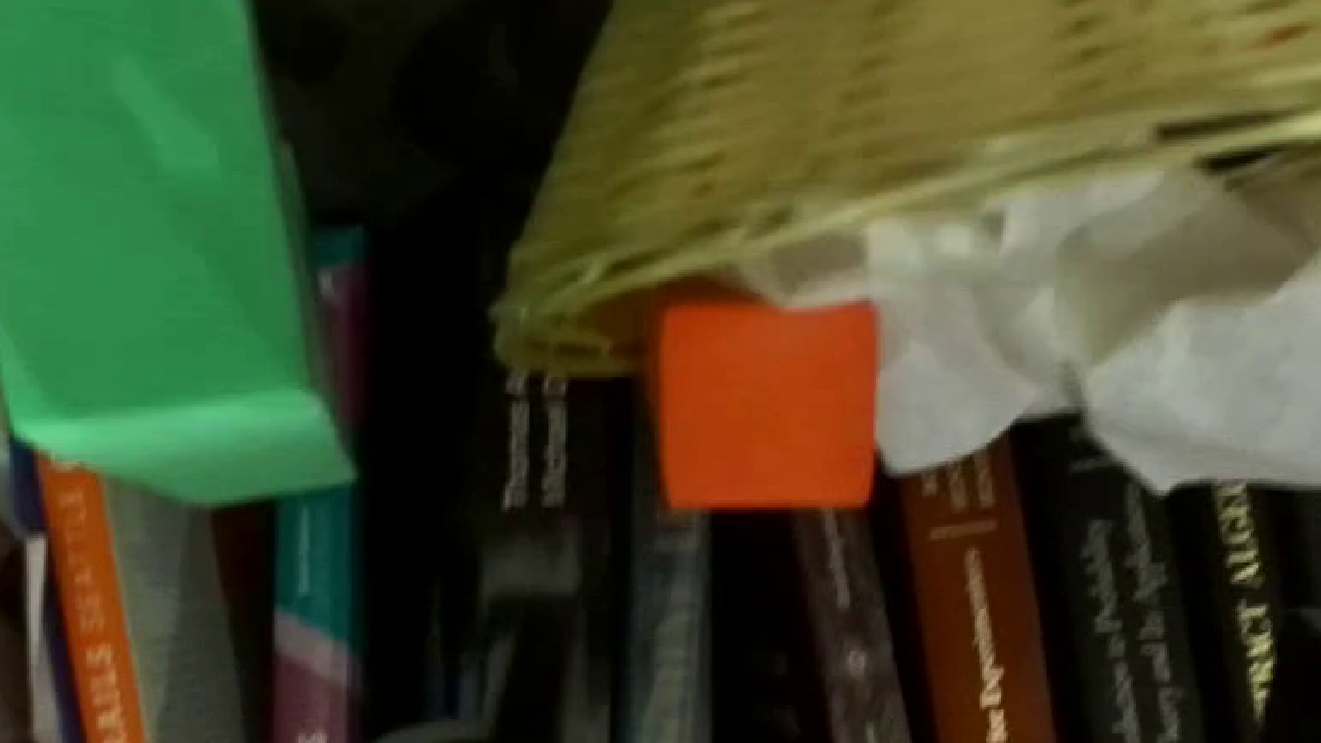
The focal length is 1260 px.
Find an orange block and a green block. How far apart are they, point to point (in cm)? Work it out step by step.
Orange block: pixel (767, 406), depth ≈ 20.6 cm
Green block: pixel (132, 208), depth ≈ 15.5 cm
Gap in the image plane ≈ 8.3 cm
Depth gap = 20.6 - 15.5 = 5.1 cm
Straight-line distance = √(gap in the image plane² + depth gap²) = √(8.3² + 5.1²) = 9.7 cm
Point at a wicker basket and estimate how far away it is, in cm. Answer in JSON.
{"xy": [1060, 88], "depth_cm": 14.7}
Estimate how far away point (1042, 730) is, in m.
0.315
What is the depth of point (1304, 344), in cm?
19.5
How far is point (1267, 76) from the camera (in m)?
0.137
